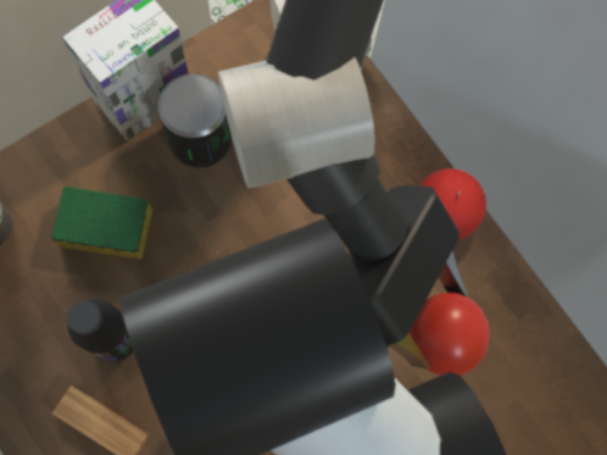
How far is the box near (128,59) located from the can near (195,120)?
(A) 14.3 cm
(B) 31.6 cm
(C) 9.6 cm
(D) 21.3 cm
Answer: C
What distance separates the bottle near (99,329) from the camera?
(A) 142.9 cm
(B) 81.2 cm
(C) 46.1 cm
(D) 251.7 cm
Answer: B
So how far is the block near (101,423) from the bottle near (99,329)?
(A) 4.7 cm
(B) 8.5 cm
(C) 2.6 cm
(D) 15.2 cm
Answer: D
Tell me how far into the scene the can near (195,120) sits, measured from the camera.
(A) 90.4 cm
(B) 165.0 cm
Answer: A
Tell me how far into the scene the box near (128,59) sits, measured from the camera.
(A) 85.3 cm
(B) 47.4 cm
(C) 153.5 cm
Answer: A
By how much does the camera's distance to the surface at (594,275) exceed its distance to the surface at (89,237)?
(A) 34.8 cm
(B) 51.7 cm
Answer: A
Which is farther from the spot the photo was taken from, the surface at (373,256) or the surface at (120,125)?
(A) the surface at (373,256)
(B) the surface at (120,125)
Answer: B
